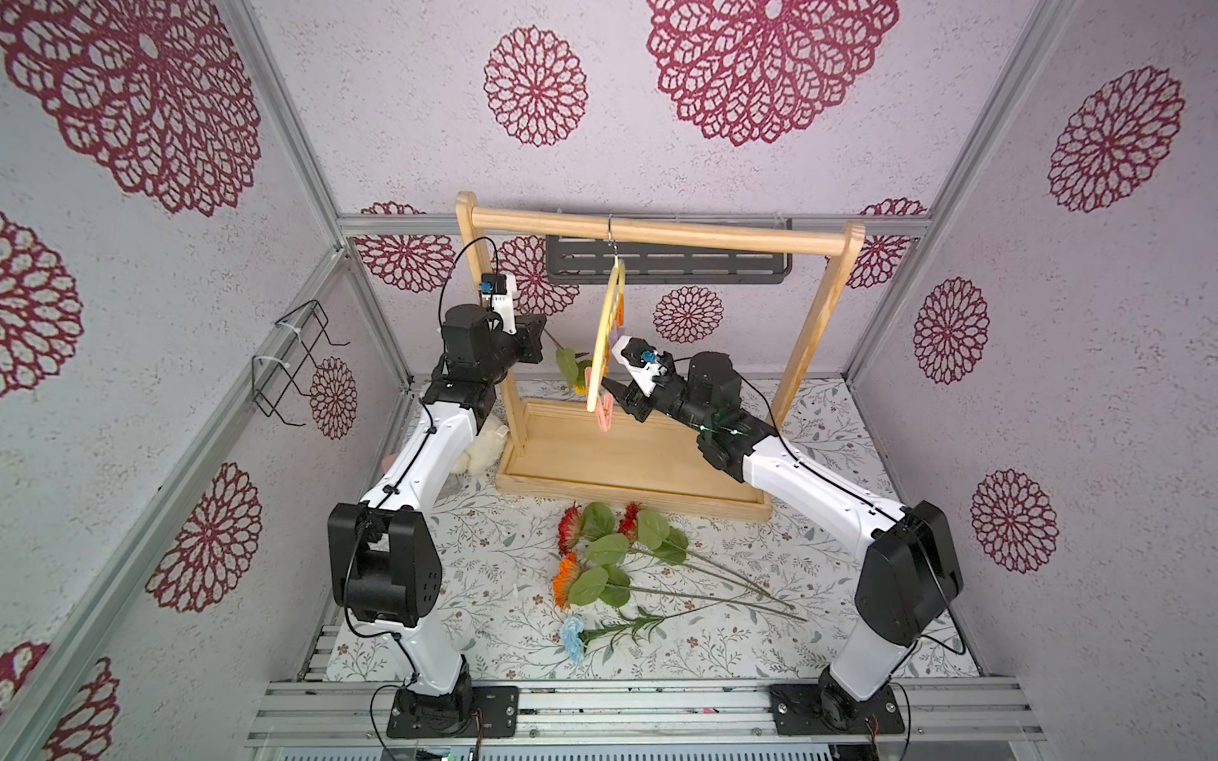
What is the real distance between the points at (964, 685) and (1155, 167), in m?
0.79
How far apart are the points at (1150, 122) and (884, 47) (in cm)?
35.8
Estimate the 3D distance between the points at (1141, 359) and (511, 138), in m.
0.98
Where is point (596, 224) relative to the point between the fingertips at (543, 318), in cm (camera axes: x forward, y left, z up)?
-19.9, -9.7, 8.2
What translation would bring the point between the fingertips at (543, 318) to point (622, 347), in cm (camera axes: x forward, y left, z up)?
-19.0, -13.2, -8.2
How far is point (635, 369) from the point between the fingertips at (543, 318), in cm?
26.2
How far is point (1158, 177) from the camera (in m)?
0.58
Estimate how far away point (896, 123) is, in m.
0.82
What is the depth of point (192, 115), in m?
0.64
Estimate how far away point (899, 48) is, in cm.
74.5
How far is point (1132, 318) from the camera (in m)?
0.61
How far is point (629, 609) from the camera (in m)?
0.86
